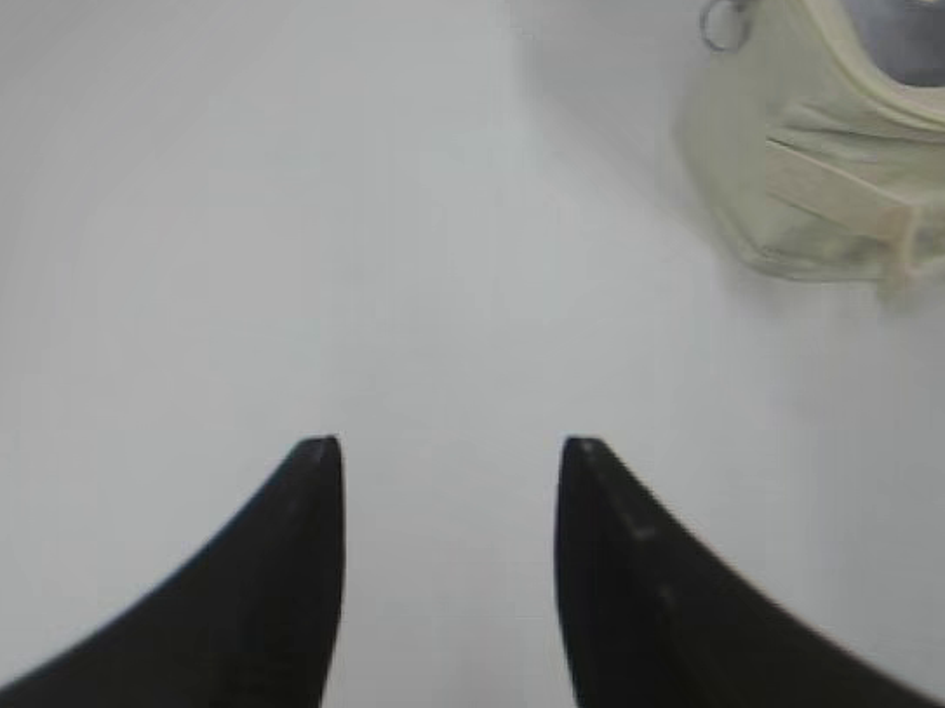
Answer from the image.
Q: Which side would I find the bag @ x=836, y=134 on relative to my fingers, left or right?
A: Right.
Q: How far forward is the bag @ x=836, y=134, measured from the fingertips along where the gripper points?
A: 26.6 centimeters.
